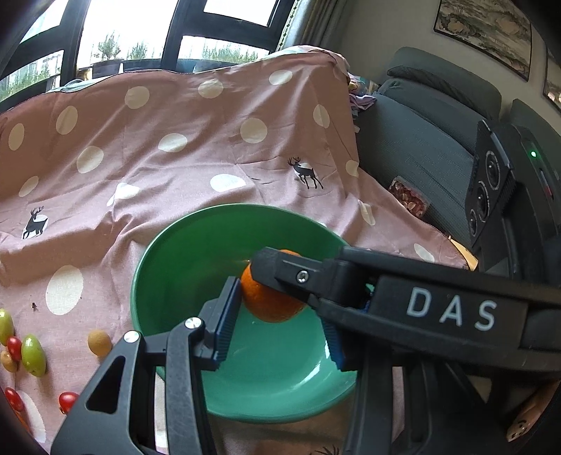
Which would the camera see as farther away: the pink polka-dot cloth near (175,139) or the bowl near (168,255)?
The pink polka-dot cloth

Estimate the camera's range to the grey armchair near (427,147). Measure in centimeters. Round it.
54 cm

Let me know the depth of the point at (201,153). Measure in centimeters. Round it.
44 cm

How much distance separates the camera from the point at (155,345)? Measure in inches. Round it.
3 in

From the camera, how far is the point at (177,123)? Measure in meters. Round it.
0.43 m

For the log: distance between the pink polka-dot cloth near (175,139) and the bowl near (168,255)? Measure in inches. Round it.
14 in

